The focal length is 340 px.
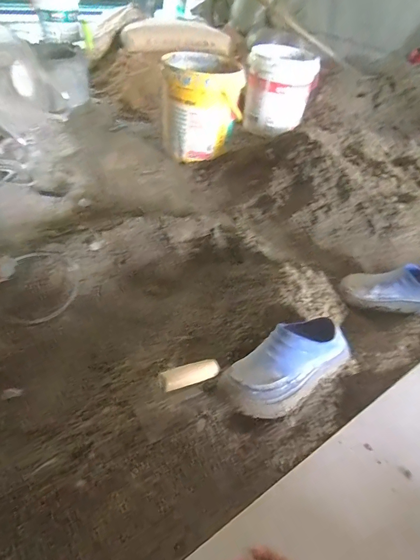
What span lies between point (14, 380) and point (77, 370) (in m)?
0.12

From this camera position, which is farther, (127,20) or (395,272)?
(127,20)

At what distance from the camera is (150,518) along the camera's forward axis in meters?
0.47

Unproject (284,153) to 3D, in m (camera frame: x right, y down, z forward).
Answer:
(0.265, -0.452, 1.212)

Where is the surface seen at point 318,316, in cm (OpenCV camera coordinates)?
(23.5, 7.8, 73.2)

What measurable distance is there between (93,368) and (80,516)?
0.30 meters

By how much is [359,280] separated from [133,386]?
23.69 inches

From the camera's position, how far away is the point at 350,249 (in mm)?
1053

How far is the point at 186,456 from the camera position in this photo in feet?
1.70

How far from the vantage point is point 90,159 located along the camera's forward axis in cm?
136.3

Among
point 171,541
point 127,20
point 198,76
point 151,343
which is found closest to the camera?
point 171,541

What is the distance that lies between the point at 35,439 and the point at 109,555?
0.22 metres

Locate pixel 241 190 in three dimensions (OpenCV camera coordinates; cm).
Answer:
(11.6, -32.9, 125.0)

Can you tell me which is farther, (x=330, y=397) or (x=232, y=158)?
(x=232, y=158)

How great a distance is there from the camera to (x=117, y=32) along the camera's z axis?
77.79 inches

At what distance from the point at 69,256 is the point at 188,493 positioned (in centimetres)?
59.4

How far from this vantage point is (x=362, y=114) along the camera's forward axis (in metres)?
1.85

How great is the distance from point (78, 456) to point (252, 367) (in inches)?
11.86

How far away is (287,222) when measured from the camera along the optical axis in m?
1.08

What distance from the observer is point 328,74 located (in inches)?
72.51

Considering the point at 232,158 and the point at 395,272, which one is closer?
the point at 395,272

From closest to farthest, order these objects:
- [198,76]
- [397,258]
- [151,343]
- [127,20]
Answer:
[151,343], [397,258], [198,76], [127,20]

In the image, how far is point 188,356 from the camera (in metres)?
0.70
